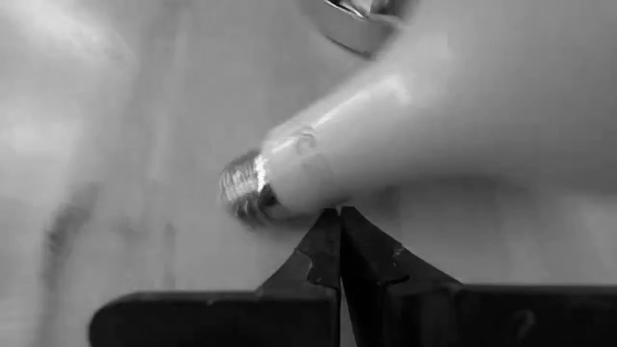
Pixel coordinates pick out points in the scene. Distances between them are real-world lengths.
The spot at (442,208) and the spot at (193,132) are 0.108m apart.
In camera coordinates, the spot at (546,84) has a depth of 0.071m.
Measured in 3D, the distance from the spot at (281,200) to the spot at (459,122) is 0.058m.
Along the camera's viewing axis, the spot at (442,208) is 0.124m out.
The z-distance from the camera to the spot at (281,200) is 0.104m.
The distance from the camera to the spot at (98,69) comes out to 0.152m.
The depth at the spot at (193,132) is 0.135m.
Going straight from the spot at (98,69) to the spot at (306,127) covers 0.121m.
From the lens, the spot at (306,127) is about 0.098m away.
